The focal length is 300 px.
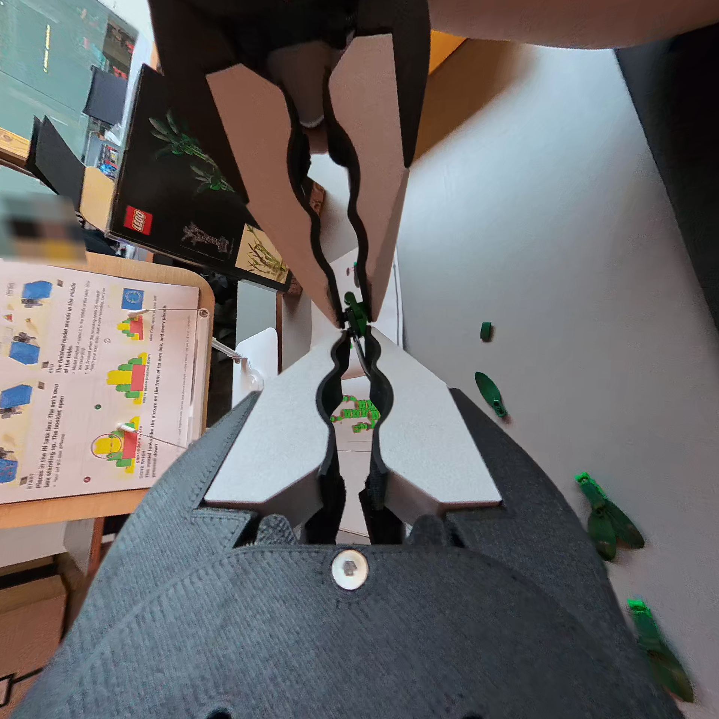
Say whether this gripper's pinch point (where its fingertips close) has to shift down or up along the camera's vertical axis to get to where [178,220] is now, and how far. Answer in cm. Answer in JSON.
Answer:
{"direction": "up", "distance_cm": 16.2}

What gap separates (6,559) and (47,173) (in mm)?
3753

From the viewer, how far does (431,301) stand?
34.9 cm

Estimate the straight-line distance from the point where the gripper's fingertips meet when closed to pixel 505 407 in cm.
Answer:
19.6

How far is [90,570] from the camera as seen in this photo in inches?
45.93

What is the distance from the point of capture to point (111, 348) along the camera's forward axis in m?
0.398

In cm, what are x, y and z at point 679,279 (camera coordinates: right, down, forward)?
(22.8, -5.7, 21.5)

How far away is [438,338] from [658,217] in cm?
19.4

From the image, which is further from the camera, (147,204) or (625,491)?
(147,204)

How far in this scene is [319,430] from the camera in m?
0.081

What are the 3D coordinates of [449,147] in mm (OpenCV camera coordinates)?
(108, -254, 362)

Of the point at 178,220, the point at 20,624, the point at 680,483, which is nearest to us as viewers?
the point at 680,483

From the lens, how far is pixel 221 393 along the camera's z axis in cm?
229.7

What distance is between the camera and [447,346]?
32.8cm

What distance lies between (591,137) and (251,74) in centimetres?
30.3

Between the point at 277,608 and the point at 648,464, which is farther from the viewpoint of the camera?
the point at 648,464

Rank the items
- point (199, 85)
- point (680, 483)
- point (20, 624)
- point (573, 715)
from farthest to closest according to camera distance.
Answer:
point (20, 624)
point (680, 483)
point (199, 85)
point (573, 715)

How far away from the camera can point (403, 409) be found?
0.289 feet

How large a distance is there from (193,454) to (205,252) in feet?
1.354

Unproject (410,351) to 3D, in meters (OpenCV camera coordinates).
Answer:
(0.061, -0.009, 0.360)

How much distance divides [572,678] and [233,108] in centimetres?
16.4

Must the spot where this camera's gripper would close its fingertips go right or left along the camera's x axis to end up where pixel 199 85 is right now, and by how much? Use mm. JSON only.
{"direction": "left", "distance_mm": 55}

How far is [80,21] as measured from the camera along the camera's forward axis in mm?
3803

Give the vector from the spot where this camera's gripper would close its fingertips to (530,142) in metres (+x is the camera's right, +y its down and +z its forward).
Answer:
(0.170, -0.199, 0.145)

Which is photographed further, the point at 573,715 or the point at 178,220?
the point at 178,220

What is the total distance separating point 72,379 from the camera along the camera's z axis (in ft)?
1.224

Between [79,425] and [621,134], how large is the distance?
62.8cm
